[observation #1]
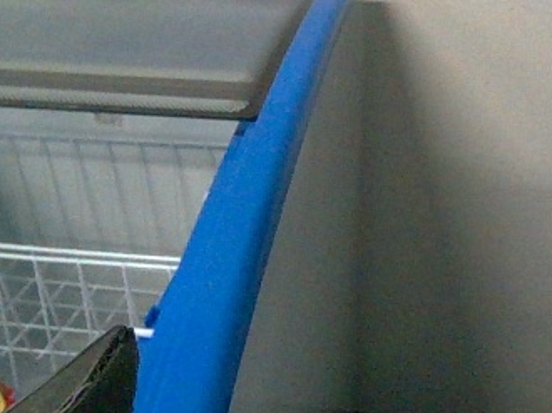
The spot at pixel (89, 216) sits 84.1 centimetres from the camera.
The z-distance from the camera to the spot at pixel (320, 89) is 44.8 centimetres.
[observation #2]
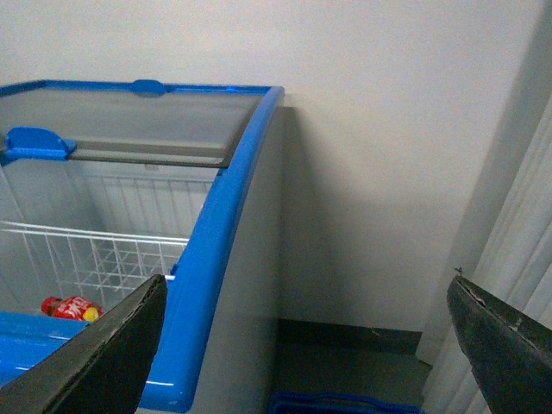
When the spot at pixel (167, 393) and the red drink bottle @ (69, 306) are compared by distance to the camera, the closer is the spot at pixel (167, 393).
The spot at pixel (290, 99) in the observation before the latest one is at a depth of 41.5 centimetres.
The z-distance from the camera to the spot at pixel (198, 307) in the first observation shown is 28.0 centimetres.
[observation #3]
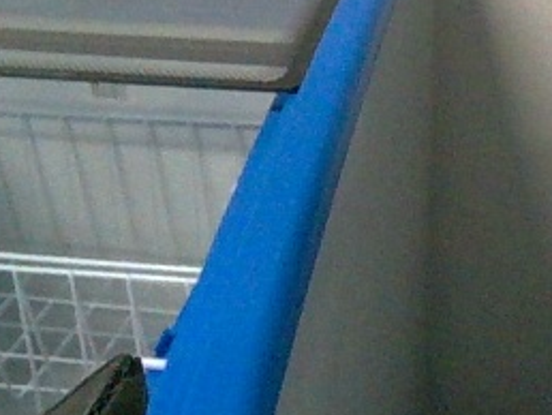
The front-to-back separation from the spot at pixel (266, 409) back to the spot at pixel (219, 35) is 21.5 centimetres.
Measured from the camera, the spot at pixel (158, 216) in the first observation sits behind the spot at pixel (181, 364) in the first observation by 56.1 centimetres.
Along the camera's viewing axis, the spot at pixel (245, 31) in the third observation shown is 47.2 centimetres out.
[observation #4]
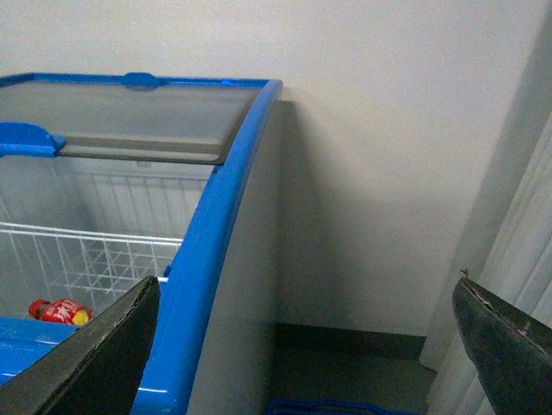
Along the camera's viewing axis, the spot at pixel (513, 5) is 57.4 centimetres out.
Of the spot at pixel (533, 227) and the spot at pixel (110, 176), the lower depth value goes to the spot at pixel (533, 227).
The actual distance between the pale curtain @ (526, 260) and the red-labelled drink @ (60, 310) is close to 77.8 centimetres.
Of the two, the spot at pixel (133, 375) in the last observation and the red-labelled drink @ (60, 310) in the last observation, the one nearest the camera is the spot at pixel (133, 375) in the last observation.
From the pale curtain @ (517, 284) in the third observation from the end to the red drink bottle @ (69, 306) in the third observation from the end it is 78.1 centimetres.
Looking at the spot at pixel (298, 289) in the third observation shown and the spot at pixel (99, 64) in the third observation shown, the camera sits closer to the spot at pixel (298, 289) in the third observation shown.
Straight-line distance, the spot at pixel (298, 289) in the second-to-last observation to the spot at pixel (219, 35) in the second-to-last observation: 22.0 centimetres.
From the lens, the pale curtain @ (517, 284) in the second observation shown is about 56.2 centimetres away.
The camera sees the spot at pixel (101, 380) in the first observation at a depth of 8.9 centimetres.
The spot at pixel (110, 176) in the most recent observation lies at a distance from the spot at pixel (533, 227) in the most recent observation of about 78.3 centimetres.
